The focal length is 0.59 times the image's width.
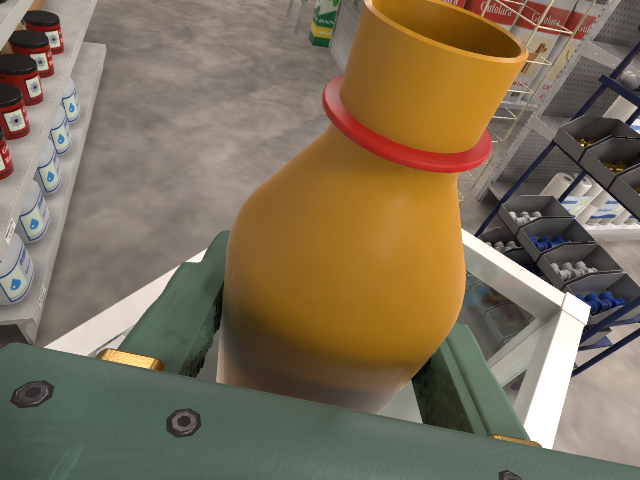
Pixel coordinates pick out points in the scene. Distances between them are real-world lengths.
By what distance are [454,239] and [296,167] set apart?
0.037m

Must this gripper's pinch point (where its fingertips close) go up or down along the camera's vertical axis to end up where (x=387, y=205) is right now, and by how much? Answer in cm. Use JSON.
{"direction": "up", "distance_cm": 2.0}

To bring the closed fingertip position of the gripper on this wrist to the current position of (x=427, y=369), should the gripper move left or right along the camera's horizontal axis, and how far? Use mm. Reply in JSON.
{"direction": "right", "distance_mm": 31}

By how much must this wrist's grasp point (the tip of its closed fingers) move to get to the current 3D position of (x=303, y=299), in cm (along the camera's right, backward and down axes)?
(-0.5, 7.5, -0.2)

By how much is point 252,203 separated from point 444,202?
0.044 meters

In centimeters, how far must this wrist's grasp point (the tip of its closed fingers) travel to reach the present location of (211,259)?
4.7

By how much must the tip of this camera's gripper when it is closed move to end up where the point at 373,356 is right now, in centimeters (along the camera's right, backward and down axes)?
(1.0, 7.2, 1.0)

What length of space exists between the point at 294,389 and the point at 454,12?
0.088m

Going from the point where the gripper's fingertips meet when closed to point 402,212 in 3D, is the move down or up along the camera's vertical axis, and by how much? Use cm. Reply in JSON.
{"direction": "up", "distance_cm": 1.9}

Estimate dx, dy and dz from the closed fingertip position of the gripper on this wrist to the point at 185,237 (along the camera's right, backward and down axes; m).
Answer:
(-0.595, -1.543, -0.025)

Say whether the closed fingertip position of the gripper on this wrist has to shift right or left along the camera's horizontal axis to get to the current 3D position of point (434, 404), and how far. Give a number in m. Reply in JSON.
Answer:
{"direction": "right", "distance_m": 0.030}

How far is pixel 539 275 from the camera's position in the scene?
4.930ft

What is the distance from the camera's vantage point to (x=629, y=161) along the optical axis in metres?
1.297

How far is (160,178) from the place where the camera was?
75.45 inches

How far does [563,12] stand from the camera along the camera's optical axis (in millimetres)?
2808

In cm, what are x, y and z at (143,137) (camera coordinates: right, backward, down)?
(-96.9, -210.9, -56.3)

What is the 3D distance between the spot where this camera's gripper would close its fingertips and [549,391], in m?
0.469

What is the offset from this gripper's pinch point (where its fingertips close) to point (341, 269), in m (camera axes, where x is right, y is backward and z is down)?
(0.003, 0.077, -0.008)

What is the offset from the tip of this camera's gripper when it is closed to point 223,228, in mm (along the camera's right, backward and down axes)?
(-449, -1631, -67)

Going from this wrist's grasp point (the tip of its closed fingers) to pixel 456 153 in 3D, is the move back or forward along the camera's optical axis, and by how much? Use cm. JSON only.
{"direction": "back", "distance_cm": 8.6}
